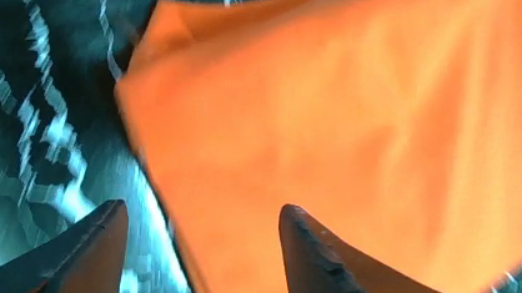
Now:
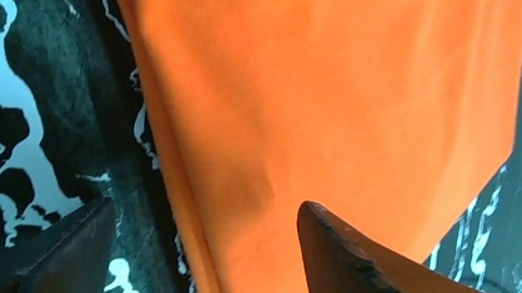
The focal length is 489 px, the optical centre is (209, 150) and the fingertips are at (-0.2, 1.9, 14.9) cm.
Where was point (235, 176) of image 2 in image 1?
[231, 262]
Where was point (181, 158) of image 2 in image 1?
[190, 255]
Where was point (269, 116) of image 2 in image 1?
[251, 228]
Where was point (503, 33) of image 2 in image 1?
[515, 126]
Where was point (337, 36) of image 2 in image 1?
[304, 166]
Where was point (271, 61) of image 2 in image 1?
[248, 190]
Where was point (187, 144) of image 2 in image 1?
[191, 246]
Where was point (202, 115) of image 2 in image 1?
[200, 228]
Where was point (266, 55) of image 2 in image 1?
[243, 186]
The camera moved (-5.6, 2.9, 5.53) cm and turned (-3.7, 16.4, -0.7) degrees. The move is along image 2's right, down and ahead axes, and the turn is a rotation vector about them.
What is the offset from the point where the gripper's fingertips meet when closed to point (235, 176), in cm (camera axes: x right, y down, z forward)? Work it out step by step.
Match in image 1: (231, 262)
Lens distortion: small
Without the rotation = (231, 262) rotated by (3.7, -16.4, 0.7) degrees = (88, 231)
Parallax in x = 88 - 235 = -147 px
Pixels from centre = 88 - 209 = -121 px
Depth = (focal length · move right - pixels from centre · move ahead) / parallax = (489 · (-5.6) - (-121) · 5.53) / (-147) = (-2738.4 - (-669.13)) / (-147) = -2069.27 / (-147) = 14.1 cm
Right of the camera = (x - centre x) · depth / focal length = (235 - 209) · 14.1 / 489 = 0.7 cm
Down from the camera = (y - centre y) · depth / focal length = (176 - 150) · 14.1 / 489 = 0.7 cm
Offset = (right, down, depth) - fingertips = (0.7, 0.7, 14.1) - (-0.2, 1.9, 14.9) = (0.9, -1.2, -0.8) cm
Between the fingers? maybe
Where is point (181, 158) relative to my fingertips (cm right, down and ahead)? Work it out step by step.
Match in image 1: (190, 255)
Lens distortion: small
Without the rotation = (190, 255) rotated by (3.7, -16.4, 0.7) degrees = (44, 226)
Parallax in x = 44 - 181 = -137 px
Pixels from centre = 44 - 209 = -165 px
Depth = (focal length · move right - pixels from centre · move ahead) / parallax = (489 · (-5.6) - (-165) · 5.53) / (-137) = (-2738.4 - (-912.45)) / (-137) = -1825.95 / (-137) = 13.3 cm
Right of the camera = (x - centre x) · depth / focal length = (181 - 209) · 13.3 / 489 = -0.8 cm
Down from the camera = (y - centre y) · depth / focal length = (158 - 150) · 13.3 / 489 = 0.2 cm
Offset = (right, down, depth) - fingertips = (-0.8, 0.2, 13.3) - (-0.2, 1.9, 14.9) = (-0.6, -1.7, -1.6) cm
Between the fingers? no
